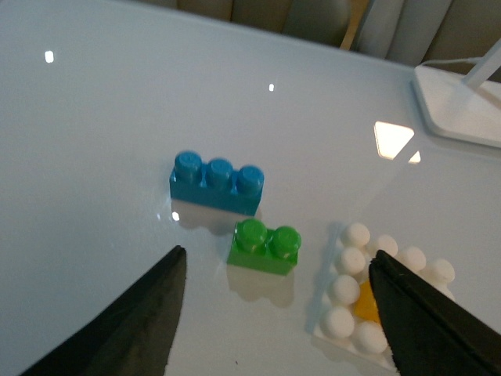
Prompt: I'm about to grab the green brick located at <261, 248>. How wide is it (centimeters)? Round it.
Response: 6 cm.

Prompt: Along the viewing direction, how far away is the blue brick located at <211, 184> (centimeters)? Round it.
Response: 31 cm.

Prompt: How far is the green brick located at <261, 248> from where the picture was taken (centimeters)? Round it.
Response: 28 cm.

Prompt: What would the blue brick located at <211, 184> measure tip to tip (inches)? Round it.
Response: 4 in.

